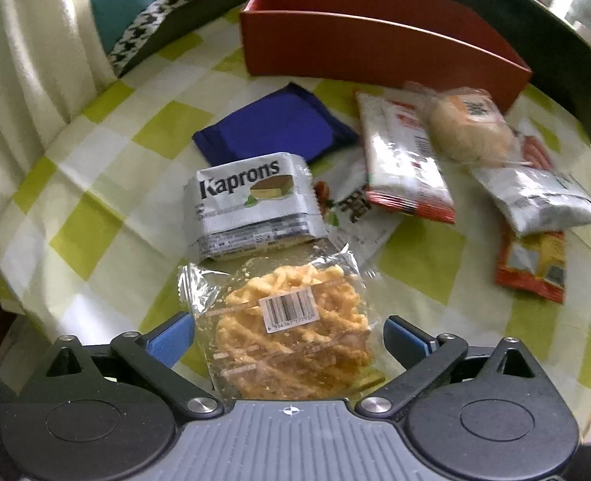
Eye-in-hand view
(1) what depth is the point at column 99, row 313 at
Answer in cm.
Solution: The camera is 16.2 cm from the point at column 99, row 313.
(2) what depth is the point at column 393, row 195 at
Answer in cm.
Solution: The camera is 16.4 cm from the point at column 393, row 195.
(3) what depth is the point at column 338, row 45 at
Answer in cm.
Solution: The camera is 21.4 cm from the point at column 338, row 45.
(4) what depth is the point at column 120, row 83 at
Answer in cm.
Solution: The camera is 24.4 cm from the point at column 120, row 83.
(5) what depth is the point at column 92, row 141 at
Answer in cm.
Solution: The camera is 21.4 cm from the point at column 92, row 141.
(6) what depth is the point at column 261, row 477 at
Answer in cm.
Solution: The camera is 3.9 cm from the point at column 261, row 477.
